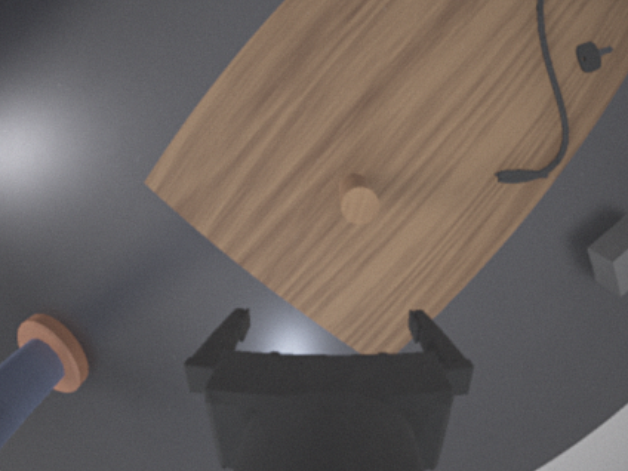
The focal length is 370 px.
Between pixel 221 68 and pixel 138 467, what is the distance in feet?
1.547

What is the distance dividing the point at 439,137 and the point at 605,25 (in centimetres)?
19.3

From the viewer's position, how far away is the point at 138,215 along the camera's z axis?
27.1 cm

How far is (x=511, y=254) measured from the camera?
267mm

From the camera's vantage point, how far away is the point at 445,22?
21.7cm

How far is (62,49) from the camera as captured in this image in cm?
23.3

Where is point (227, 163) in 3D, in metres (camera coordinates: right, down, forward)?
(-0.063, -0.051, 0.255)

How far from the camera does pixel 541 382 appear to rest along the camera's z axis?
1.007 ft

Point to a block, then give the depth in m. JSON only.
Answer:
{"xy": [625, 254], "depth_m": 0.224}

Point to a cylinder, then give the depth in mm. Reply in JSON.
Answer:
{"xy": [357, 199], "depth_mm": 199}

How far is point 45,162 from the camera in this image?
0.861 ft

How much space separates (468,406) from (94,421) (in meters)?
0.421

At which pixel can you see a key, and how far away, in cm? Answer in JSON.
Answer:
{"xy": [590, 57], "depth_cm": 21.1}

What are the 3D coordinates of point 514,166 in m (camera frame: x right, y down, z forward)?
(0.152, -0.049, 0.245)

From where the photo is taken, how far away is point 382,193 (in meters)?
0.256

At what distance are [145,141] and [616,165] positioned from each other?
0.395 metres

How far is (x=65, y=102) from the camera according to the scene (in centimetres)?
24.6
